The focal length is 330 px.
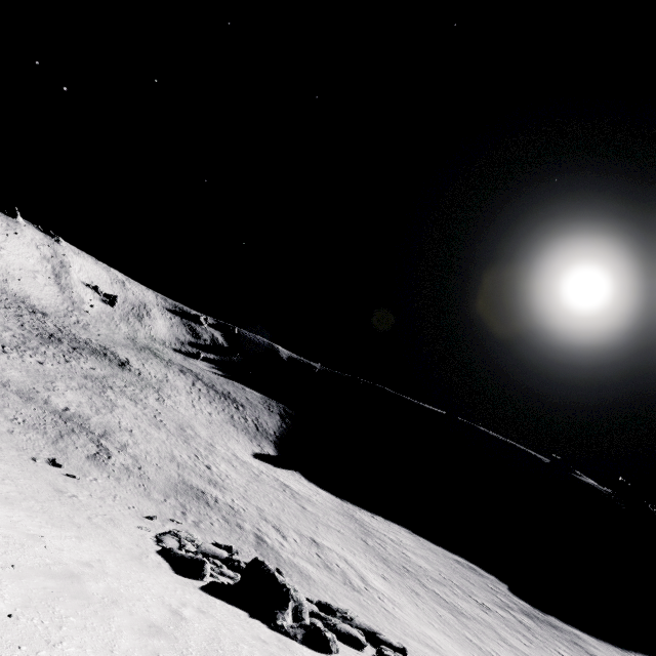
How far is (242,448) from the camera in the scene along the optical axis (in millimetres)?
48125

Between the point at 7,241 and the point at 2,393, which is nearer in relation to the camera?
the point at 2,393

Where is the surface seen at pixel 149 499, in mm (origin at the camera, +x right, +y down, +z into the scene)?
(-9875, 9479, 18109)

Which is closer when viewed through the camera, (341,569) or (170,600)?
(170,600)

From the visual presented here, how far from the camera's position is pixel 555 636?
30.1 metres

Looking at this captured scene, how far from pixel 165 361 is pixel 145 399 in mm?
30314

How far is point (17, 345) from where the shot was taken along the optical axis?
3662 centimetres

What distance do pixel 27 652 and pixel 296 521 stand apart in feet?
87.3

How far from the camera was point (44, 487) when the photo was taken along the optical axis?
41.5 ft

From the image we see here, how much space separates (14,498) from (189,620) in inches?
301

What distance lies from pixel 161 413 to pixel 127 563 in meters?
34.6

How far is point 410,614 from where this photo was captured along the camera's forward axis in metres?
20.2

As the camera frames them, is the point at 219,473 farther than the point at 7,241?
No

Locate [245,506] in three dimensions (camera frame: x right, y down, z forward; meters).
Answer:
(-6.18, 13.39, 24.56)

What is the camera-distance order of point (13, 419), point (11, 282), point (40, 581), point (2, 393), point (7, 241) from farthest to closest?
point (7, 241)
point (11, 282)
point (2, 393)
point (13, 419)
point (40, 581)

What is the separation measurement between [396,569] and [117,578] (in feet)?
89.0

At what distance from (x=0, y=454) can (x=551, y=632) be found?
4492cm

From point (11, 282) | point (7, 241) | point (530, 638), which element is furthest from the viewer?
point (7, 241)

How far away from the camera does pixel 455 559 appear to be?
131 feet

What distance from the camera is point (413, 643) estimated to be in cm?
1534

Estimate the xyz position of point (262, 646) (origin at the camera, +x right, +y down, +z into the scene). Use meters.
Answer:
(-1.37, 6.71, 6.91)

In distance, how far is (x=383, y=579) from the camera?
23.8 meters

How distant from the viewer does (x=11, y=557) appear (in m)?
5.66
